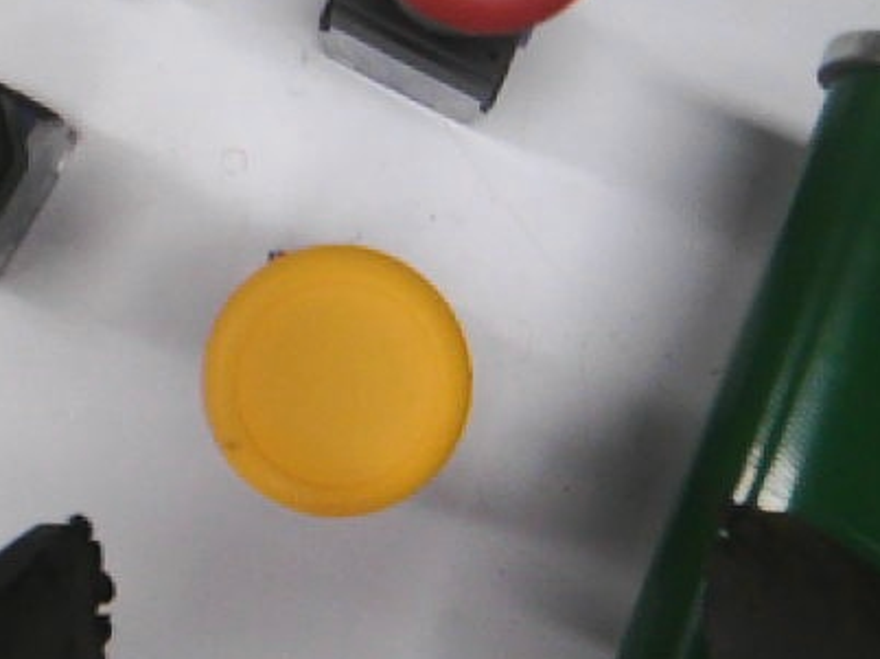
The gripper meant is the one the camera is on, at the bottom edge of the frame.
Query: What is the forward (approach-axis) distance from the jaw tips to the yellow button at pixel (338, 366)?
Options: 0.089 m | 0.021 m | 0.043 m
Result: 0.043 m
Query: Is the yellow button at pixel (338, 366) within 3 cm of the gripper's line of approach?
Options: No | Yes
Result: Yes
